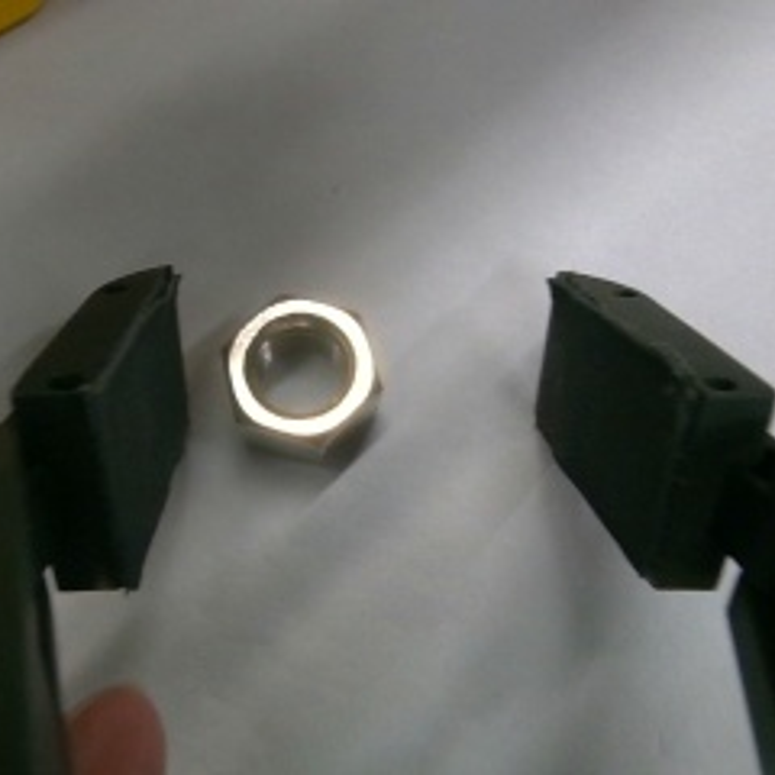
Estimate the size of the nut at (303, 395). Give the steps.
Actual span ≈ 2.1 cm
Edge pixels: (303, 301), (303, 453)
Apparent span = 453 - 301 = 152 px
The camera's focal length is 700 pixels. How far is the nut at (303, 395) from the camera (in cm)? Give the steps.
Distance from the camera = focal length × actual span / apparent span = 700 × 2.1 / 152 = 9.7 cm
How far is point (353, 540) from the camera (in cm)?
10.0
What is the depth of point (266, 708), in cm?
9.4
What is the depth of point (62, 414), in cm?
6.9
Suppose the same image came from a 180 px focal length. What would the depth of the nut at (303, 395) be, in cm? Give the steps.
Distance from the camera = focal length × actual span / apparent span = 180 × 2.1 / 152 = 2.5 cm
